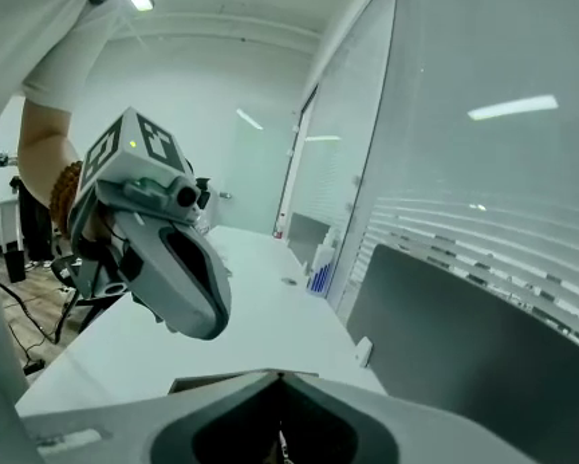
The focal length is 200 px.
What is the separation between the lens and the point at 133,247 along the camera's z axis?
0.11 m

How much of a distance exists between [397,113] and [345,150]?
0.29 meters

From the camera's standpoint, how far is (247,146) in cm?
268.8

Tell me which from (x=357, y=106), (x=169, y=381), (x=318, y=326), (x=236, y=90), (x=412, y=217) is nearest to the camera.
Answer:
(x=169, y=381)

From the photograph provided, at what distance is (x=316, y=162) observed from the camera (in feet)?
3.65

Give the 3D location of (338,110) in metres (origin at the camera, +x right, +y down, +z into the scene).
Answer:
(0.236, -0.594, 0.946)

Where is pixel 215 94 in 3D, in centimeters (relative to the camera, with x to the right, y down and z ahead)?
(-97.8, -190.3, 252.3)

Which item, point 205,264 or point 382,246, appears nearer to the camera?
point 205,264

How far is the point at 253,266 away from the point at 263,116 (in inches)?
97.57

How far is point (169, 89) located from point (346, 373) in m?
3.62

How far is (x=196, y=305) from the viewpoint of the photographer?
0.10m

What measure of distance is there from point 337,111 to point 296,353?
41.72 inches

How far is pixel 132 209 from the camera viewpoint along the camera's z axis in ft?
0.41

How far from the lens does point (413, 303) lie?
29.8 centimetres

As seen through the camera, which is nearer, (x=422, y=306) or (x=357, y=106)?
(x=422, y=306)

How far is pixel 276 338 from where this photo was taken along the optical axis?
1.338 ft

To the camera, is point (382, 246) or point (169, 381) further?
point (382, 246)

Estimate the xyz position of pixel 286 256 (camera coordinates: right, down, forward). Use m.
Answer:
(-0.018, 0.131, 1.085)

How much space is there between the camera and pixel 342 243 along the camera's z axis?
64.6 cm

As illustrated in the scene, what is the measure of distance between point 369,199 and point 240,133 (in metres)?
2.58

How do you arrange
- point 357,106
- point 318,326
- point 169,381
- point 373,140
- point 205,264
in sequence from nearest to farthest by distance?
point 205,264
point 169,381
point 318,326
point 373,140
point 357,106

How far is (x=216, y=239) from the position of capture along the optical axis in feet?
3.70

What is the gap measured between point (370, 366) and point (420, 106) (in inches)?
22.99
